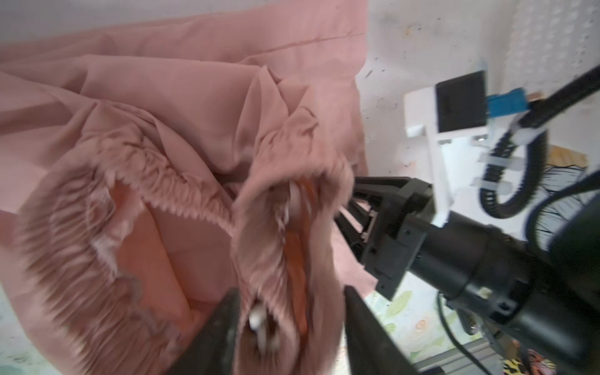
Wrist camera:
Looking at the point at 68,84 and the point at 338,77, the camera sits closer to the point at 68,84.
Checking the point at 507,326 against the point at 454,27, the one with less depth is the point at 507,326.
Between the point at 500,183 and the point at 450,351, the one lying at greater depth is the point at 450,351.
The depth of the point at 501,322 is 13 cm.
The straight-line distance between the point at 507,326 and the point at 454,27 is 27 cm.
